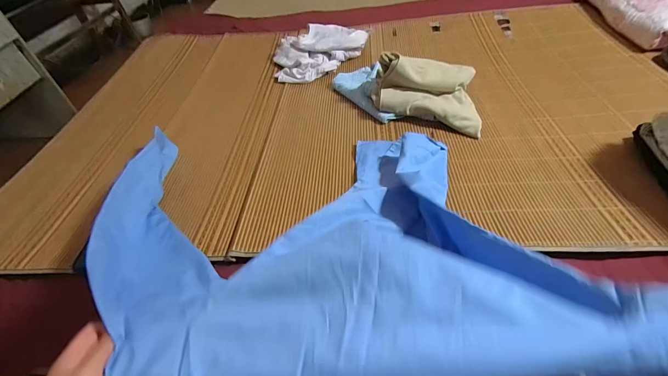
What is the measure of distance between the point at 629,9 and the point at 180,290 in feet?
4.360

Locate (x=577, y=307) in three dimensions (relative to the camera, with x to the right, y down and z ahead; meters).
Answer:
(0.244, 0.120, 0.314)

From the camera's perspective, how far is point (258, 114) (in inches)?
31.74

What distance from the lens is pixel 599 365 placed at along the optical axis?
283mm

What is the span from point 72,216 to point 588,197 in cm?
95.4

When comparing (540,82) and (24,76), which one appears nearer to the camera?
(540,82)

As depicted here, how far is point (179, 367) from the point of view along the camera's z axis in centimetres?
31.8

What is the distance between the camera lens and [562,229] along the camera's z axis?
1.722 ft

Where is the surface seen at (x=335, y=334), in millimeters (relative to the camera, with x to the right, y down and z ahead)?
(2, 151, 322)

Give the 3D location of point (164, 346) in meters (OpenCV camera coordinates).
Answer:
(-0.182, 0.171, 0.336)

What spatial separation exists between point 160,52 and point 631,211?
1301 millimetres

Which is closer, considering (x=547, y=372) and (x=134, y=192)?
(x=547, y=372)

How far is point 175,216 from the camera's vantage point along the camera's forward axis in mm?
579

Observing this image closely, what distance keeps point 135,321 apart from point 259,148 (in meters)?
0.432

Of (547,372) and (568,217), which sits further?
(568,217)

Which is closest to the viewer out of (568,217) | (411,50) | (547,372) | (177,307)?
(547,372)

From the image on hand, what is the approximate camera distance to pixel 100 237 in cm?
46.2

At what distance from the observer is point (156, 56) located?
1.048m

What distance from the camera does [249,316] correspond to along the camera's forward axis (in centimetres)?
35.6

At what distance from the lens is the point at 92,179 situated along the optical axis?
0.673 m

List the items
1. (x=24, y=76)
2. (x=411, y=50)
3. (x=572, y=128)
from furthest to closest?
(x=24, y=76) > (x=411, y=50) > (x=572, y=128)

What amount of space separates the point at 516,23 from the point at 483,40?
151mm

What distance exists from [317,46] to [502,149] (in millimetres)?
614
